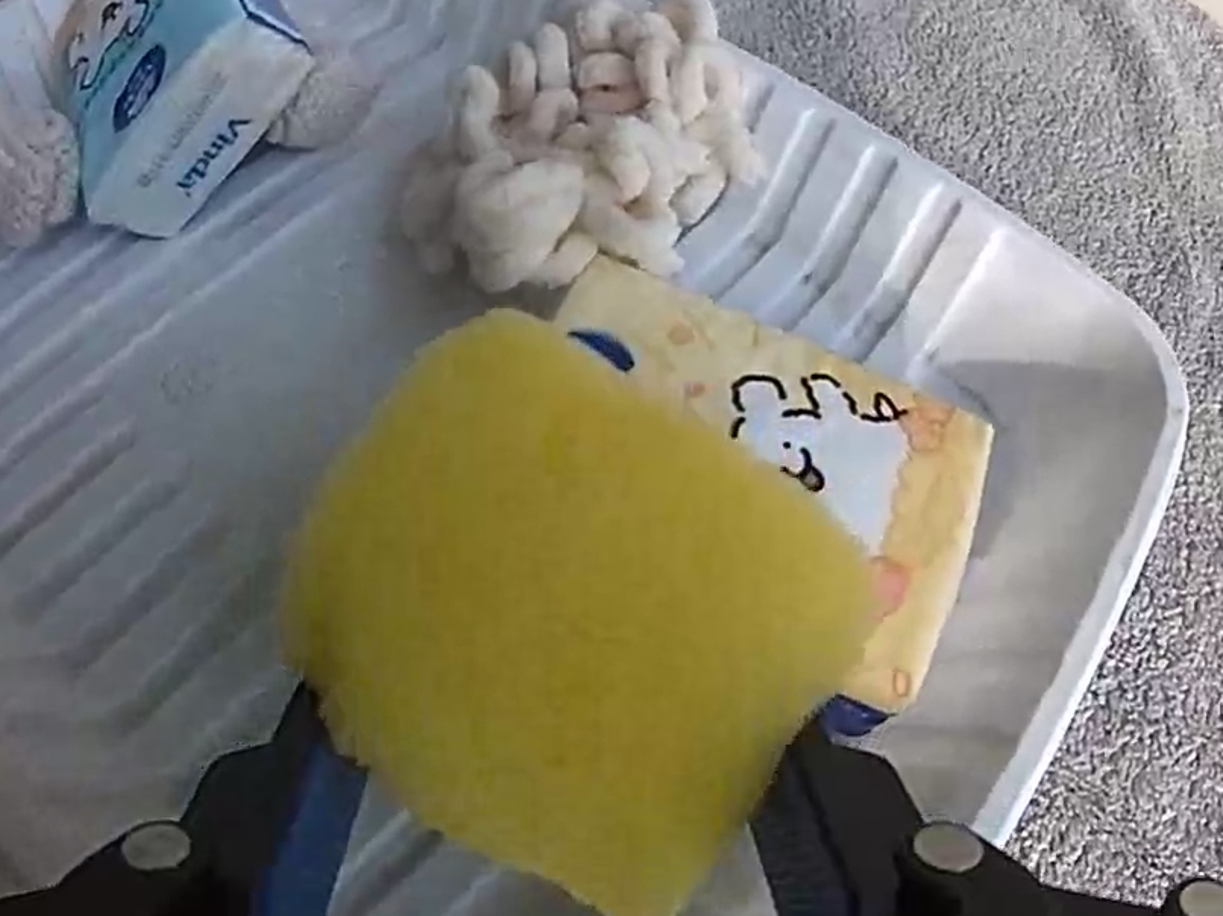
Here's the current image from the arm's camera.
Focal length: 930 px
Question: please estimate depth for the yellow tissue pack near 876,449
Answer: The camera is 0.134 m from the yellow tissue pack near 876,449.

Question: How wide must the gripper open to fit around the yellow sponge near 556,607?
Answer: Probably around 0.061 m.

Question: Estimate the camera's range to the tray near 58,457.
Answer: Depth: 0.157 m.

